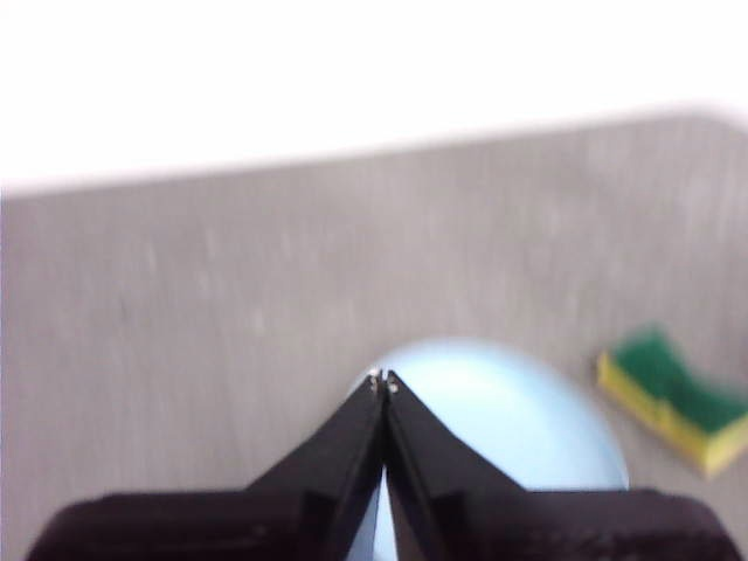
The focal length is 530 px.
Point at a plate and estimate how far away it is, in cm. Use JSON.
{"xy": [504, 416], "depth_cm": 40.8}
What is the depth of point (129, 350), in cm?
45.2
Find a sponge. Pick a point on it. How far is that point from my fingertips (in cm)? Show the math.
Where the fingertips would meet: pixel (382, 388), depth ≈ 13.3 cm
Sponge: pixel (679, 396), depth ≈ 40.6 cm
Ahead = object depth − fingertip depth = 40.6 − 13.3 = 27.3 cm
Right of the fingertips ≈ 22.6 cm
Down from the fingertips ≈ 6.1 cm
Straight-line distance = √(ahead² + right² + down²) = √(27.3² + 22.6² + 6.1²) = 36.0 cm
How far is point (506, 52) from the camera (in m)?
0.793
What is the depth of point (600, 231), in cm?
64.1
